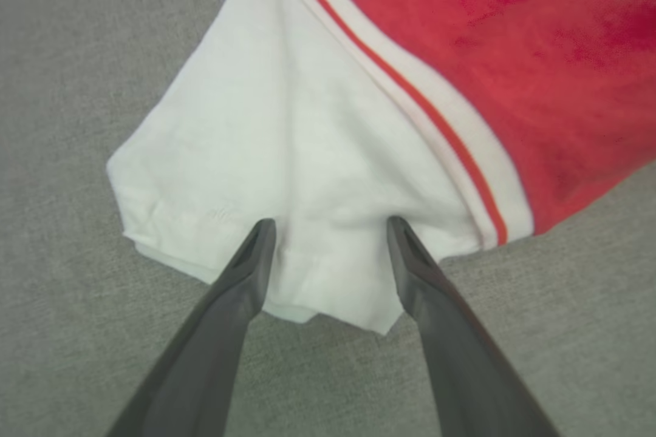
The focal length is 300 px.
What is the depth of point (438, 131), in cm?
10.0
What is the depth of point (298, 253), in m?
0.102
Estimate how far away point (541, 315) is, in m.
0.103
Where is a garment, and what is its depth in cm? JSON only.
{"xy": [519, 128], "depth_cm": 10.2}
